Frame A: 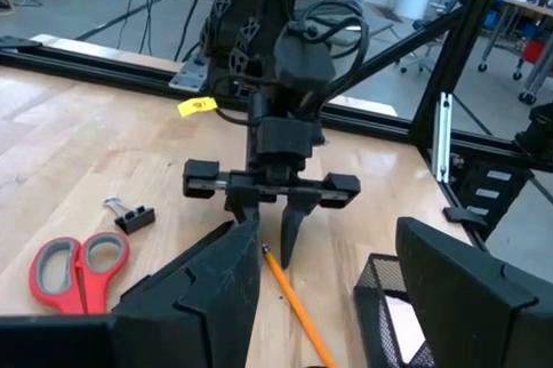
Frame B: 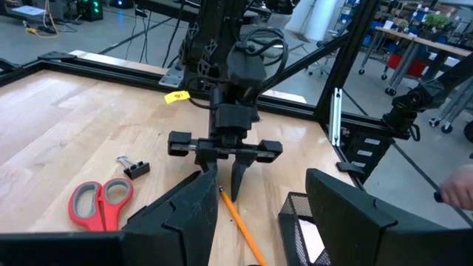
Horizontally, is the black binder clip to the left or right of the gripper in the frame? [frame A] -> left
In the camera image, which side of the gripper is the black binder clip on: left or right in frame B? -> left
